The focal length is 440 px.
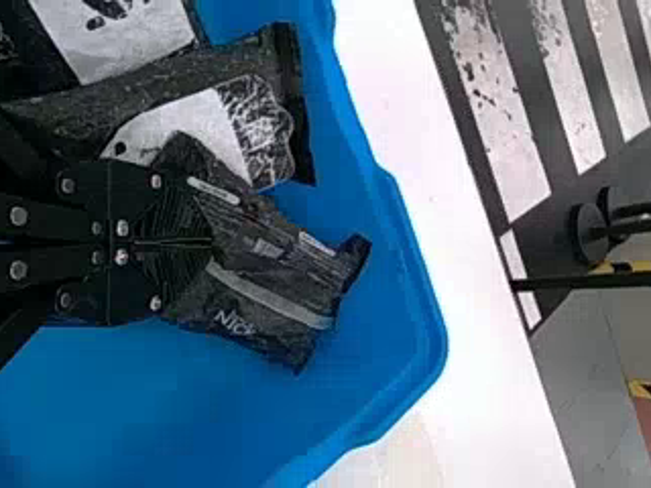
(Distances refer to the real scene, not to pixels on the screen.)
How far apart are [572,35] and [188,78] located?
275.4 centimetres

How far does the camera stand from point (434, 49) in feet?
5.259

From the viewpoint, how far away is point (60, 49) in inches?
6.97

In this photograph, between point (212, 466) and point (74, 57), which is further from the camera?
point (212, 466)

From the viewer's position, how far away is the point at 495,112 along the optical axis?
70.59 inches

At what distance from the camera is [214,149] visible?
205 millimetres

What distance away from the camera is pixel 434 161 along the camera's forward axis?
379 millimetres

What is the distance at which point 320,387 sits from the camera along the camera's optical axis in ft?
0.808

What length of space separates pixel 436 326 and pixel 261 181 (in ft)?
0.411

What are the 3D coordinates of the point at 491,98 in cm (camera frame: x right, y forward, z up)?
(68.8, 178.4, 60.5)

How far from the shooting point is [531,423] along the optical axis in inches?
16.33

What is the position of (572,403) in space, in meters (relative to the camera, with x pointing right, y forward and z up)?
(1.100, 1.892, -0.712)

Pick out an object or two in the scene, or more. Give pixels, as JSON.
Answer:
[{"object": "black packet", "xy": [267, 281]}]

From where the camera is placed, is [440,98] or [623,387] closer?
[440,98]

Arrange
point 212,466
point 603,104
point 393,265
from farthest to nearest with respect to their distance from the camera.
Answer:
point 603,104 > point 393,265 > point 212,466

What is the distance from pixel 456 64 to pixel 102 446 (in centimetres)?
177.4

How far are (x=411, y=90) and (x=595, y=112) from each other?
254.0 cm

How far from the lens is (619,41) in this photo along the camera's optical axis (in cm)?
271.5
